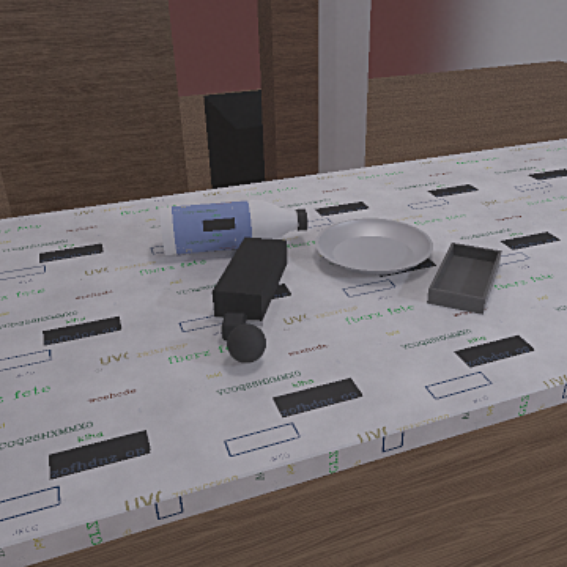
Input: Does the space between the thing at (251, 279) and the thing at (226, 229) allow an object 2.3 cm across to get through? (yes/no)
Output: no
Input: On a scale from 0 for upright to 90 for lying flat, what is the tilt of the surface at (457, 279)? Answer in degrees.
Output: 90
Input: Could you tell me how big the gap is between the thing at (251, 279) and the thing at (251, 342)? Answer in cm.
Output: 5.0
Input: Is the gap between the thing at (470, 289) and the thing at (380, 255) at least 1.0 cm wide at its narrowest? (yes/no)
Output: yes
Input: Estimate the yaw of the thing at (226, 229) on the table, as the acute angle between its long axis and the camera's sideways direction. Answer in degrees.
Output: 9
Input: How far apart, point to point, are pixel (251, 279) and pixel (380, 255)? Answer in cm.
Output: 20.0
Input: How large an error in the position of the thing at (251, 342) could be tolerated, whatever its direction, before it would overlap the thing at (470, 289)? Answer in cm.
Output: 20.8
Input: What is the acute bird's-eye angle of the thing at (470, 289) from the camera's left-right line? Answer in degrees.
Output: 65
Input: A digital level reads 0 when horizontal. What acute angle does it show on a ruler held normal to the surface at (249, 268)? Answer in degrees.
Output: 90
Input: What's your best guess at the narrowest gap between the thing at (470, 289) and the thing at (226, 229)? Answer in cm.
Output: 18.9
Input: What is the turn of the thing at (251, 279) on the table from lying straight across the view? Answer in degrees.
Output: 78
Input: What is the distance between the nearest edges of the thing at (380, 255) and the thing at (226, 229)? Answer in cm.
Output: 1.8
